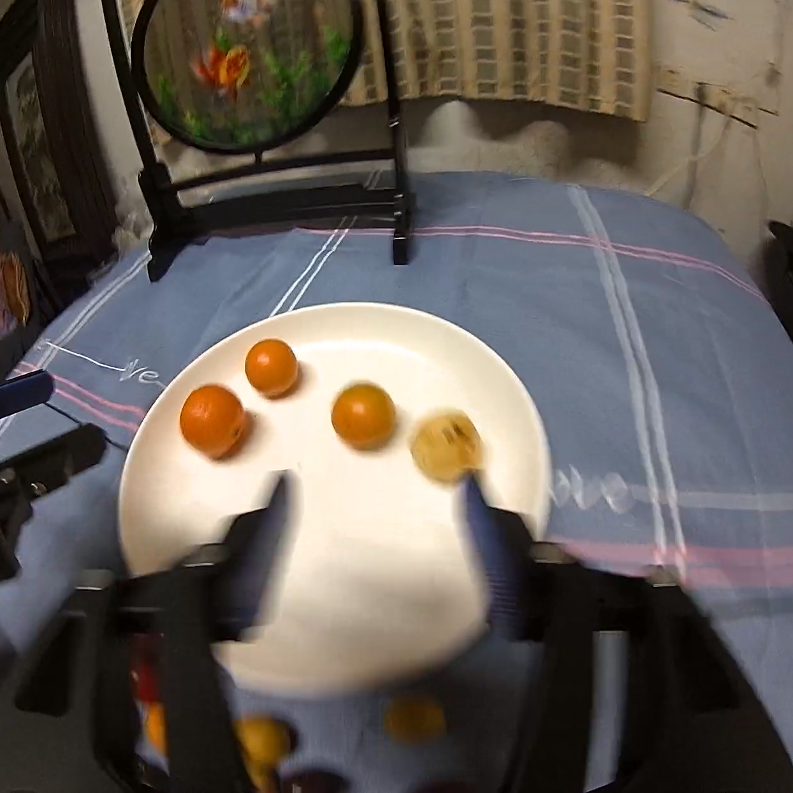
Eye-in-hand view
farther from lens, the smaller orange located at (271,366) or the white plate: smaller orange
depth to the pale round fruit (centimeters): 19.4
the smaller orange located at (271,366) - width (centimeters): 3.7
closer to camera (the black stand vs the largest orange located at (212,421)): largest orange
